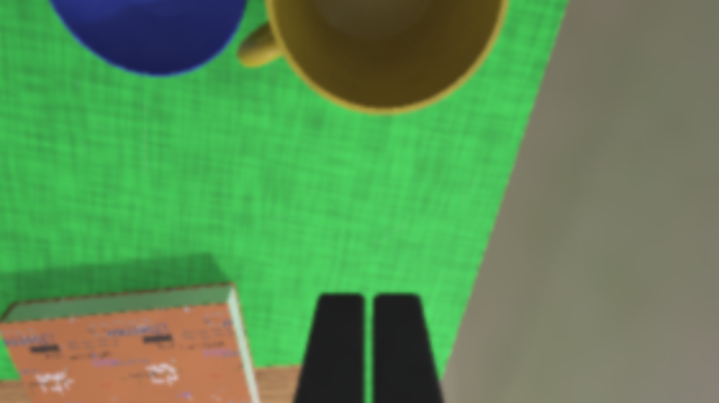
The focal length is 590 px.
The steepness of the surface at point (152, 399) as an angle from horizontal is 0°.
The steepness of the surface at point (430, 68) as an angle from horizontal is 88°.
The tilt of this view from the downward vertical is 25°.
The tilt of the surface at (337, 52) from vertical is 5°.
